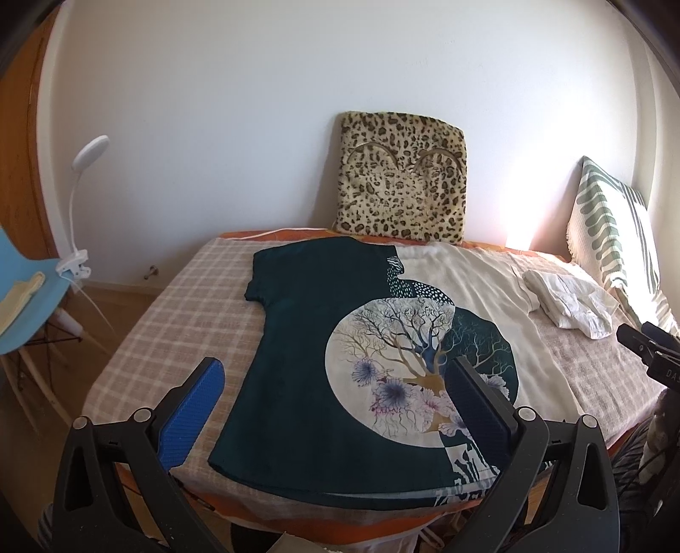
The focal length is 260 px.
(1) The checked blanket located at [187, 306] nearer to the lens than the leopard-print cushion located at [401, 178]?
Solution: Yes.
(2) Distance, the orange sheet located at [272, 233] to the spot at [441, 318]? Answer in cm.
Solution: About 50.2 cm.
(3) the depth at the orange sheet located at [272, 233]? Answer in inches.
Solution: About 27.8 in.
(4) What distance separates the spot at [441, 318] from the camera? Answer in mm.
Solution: About 405 mm.
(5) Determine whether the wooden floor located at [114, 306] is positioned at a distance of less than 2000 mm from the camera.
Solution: Yes.
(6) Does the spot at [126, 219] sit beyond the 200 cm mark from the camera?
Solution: No.
